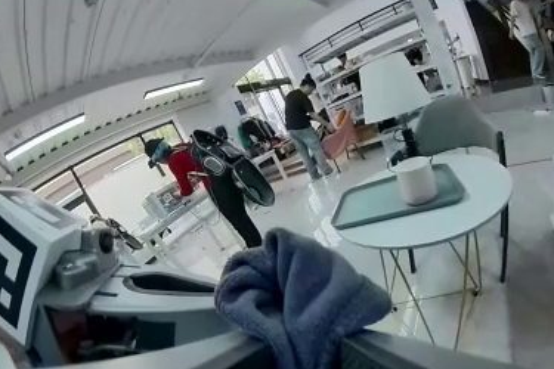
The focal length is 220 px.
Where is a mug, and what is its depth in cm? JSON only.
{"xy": [417, 177], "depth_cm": 45.4}
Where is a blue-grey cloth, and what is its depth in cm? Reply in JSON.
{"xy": [294, 315], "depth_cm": 9.3}
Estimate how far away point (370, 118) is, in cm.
62.1
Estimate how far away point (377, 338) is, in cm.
8.2
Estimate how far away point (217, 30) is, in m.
2.75
